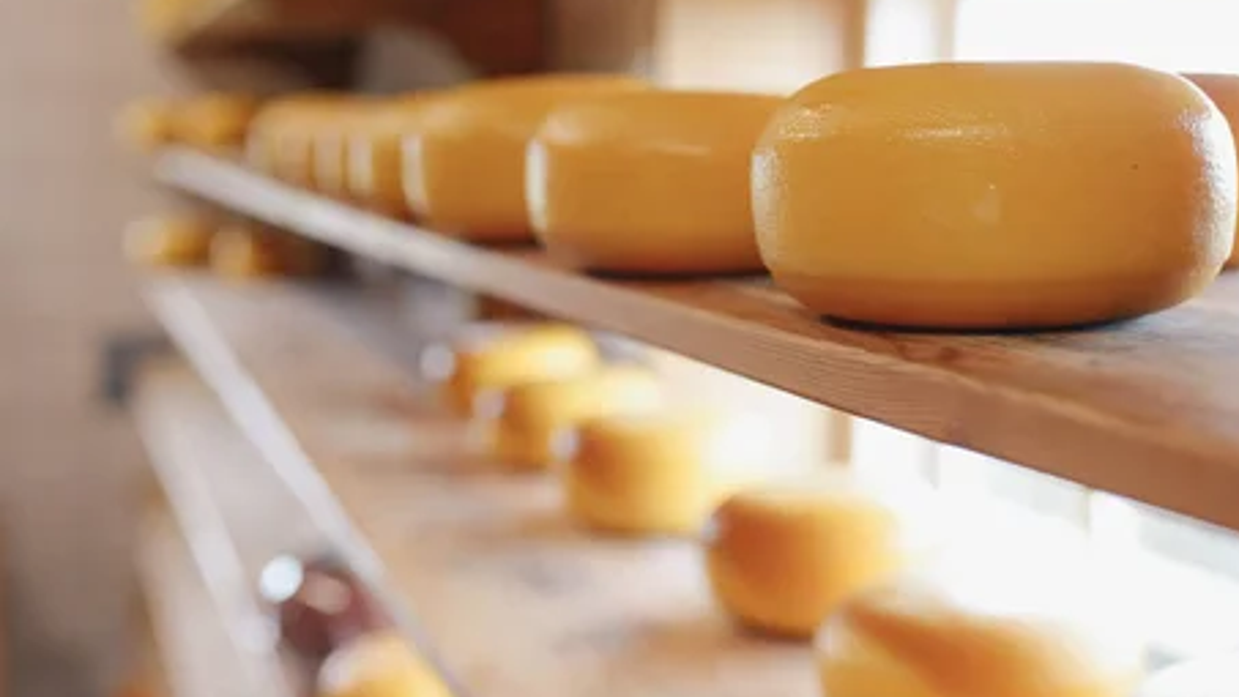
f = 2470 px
- In this photo, does the small cheese round at <994, 195> lie less than 0.5 m from the point the shot was taken from? True or false?
- false
- Is the spot at pixel <876, 271> less than 0.5 m out from the lens? True or false?
- false
- Which has the larger depth value, the spot at pixel <556, 154> or the spot at pixel <835, 220>? Answer in a sentence.
- Of the spot at pixel <556, 154> and the spot at pixel <835, 220>, the more distant from the viewpoint is the spot at pixel <556, 154>.
- How far are the small cheese round at <994, 195> and the spot at pixel <1193, 132> from each other? Measure in m. Answer in a sentence.
- The segment joining the small cheese round at <994, 195> and the spot at pixel <1193, 132> has a length of 0.107 m.
- Camera-to-spot at pixel <1193, 132> range? Measure in m. Answer in a sentence.
- The spot at pixel <1193, 132> is at a depth of 1.171 m.
